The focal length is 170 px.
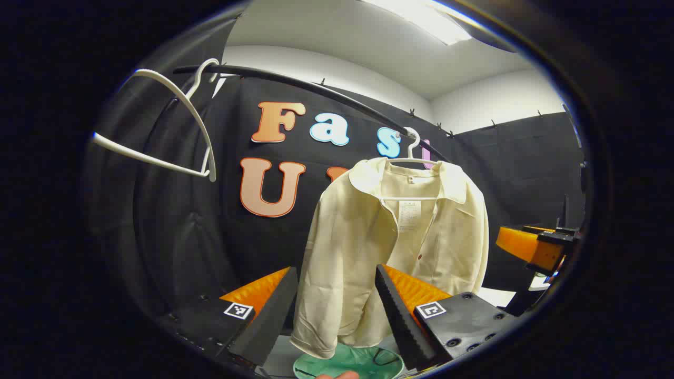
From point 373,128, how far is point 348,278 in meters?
0.94

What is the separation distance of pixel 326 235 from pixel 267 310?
0.832ft

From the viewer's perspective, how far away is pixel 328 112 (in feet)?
3.01

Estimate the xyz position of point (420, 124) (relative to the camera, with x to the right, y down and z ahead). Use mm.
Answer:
(687, -620, 1158)

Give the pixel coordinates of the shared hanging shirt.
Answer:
(389, 247)

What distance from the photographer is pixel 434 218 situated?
0.31 m

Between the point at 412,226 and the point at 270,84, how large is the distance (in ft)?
3.88

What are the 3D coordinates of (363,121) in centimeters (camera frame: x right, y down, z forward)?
(16.4, -49.1, 95.3)

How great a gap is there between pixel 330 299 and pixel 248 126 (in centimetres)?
94.9

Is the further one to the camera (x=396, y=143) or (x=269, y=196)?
(x=396, y=143)

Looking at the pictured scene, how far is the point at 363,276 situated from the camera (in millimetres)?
314

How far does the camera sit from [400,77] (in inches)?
65.34

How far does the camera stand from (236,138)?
2.464 feet

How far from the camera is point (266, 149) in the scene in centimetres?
78.9

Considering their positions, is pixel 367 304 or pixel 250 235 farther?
pixel 250 235

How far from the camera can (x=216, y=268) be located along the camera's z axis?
619 mm

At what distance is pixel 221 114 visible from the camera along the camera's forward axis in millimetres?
720

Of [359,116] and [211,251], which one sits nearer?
[211,251]
